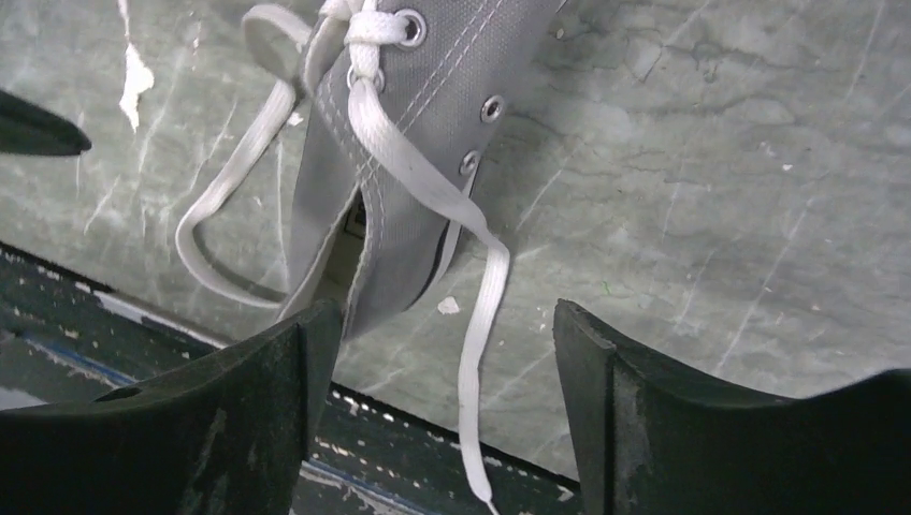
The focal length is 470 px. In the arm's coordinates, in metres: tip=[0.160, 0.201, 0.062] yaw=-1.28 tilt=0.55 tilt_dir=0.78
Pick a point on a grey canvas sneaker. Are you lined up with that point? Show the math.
Grey canvas sneaker: pixel (406, 74)
Spot straight below the gripper: (486, 251)
Gap right in the picture ≈ -0.007 m
Gap up in the picture ≈ 0.071 m
Picture right, in the arm's axes = (cos(yaw), sin(yaw)) = (cos(-1.28), sin(-1.28)) = (0.287, -0.958)
Picture up, in the arm's axes = (-sin(yaw), cos(yaw)) = (0.958, 0.287)
Move = gap right * picture right + gap up * picture up = -0.007 * (0.287, -0.958) + 0.071 * (0.958, 0.287) = (0.066, 0.027) m
Goal = tip + move = (0.160, 0.201) + (0.066, 0.027) = (0.226, 0.228) m
Length of the move = sqrt(0.066^2 + 0.027^2) = 0.071 m
Lined up (within 0.02 m)? 0.071 >= 0.02, so no
